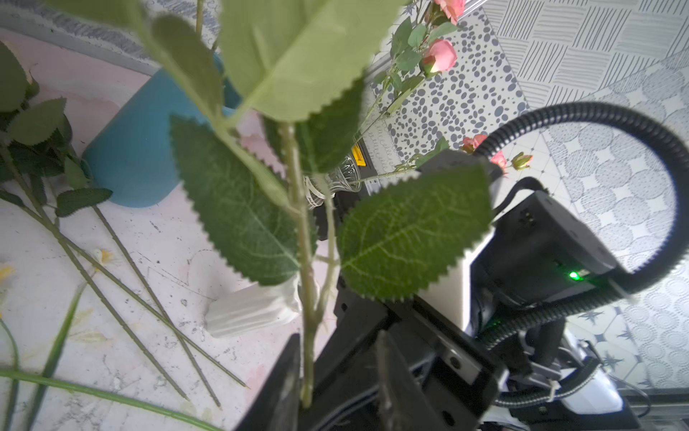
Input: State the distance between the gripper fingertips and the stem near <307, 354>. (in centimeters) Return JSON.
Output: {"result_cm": 1.4}
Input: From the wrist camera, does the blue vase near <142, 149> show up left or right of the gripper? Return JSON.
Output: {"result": "left"}
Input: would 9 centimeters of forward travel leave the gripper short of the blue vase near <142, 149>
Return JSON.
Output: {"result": true}
